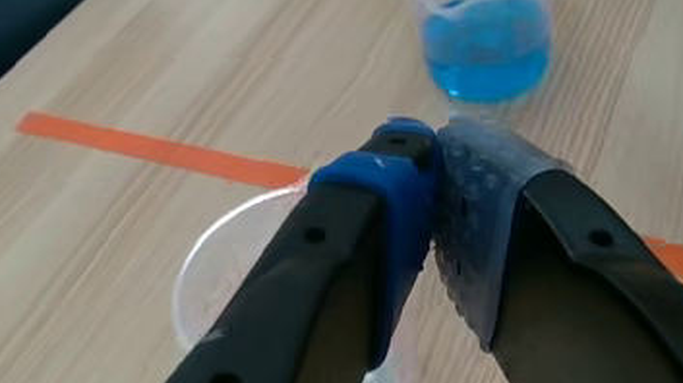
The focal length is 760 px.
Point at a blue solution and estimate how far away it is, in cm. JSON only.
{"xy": [486, 53], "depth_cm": 42.5}
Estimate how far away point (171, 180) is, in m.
0.486
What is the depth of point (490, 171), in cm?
8.6
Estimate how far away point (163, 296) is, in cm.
42.0
